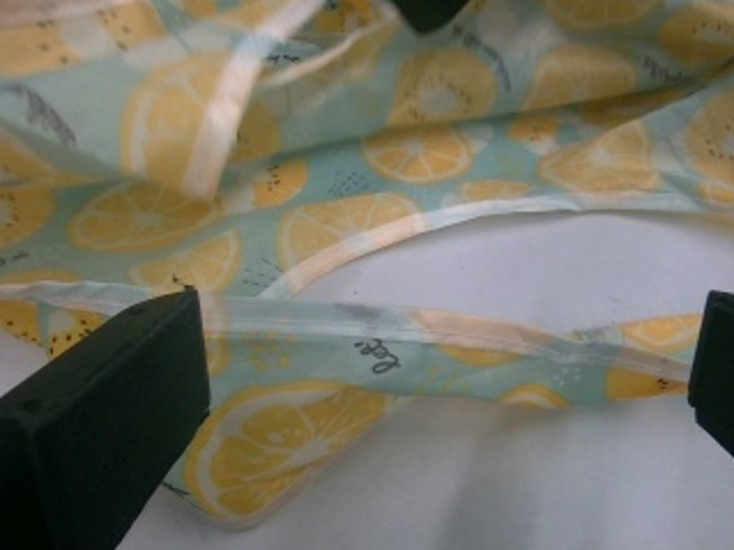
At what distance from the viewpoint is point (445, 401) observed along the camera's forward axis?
13.4 centimetres

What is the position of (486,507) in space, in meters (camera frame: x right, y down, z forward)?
(0.031, 0.060, 0.128)

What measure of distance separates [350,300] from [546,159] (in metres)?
0.106

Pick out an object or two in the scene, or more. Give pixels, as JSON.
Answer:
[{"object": "strap", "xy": [465, 332]}]

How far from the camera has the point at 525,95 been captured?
0.211 m

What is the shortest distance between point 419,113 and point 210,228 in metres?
0.099

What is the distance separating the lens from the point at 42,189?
0.588 feet

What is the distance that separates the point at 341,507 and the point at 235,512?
0.025 metres

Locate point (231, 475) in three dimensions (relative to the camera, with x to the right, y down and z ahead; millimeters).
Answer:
(-29, 43, 109)

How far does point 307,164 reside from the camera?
0.648 feet

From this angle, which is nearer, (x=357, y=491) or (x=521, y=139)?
(x=357, y=491)

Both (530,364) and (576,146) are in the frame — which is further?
(576,146)

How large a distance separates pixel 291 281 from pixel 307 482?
2.70 inches

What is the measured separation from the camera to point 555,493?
13.0 centimetres

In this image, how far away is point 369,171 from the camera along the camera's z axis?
19.6 centimetres

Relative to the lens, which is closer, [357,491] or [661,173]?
[357,491]

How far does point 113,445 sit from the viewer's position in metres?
0.065

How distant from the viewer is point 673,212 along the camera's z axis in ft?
0.627
